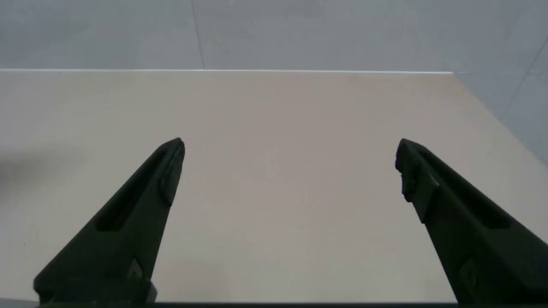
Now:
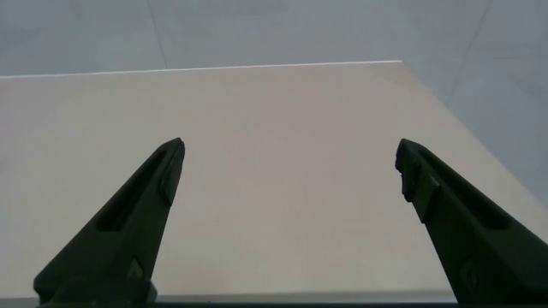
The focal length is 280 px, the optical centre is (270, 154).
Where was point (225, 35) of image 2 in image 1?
[265, 37]
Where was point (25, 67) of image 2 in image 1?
[69, 61]
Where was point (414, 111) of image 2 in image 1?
[466, 127]
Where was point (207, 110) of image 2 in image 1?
[245, 114]
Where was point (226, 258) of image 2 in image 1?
[266, 275]
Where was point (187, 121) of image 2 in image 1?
[225, 123]
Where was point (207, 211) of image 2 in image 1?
[246, 222]
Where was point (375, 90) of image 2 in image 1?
[422, 102]
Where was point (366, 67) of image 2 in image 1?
[411, 76]
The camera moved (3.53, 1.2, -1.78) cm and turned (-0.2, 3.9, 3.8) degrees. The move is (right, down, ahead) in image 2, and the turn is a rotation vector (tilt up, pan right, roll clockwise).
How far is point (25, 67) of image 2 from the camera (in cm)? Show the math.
Same point in image 1: (69, 61)
Lens distortion: small
Without the rotation = (69, 61) rotated by (0.2, -3.9, -3.8) degrees = (32, 70)
Shift in x = 32 - 25 = 7 px, too small to triangulate
Depth: about 74.2 cm
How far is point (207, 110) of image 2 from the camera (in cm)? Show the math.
Same point in image 1: (245, 114)
Lens distortion: small
Without the rotation = (245, 114) rotated by (0.2, -3.9, -3.8) degrees = (223, 115)
Shift in x = 223 - 207 = 16 px
Pixels from centre = 223 - 270 = -47 px
Depth = (focal length * move right - pixels from centre * move ahead) / shift = (280 * 3.53 - (-47) * (-1.78)) / 16 = (988.4 - 83.66) / 16 = 904.74 / 16 = 56.5 cm
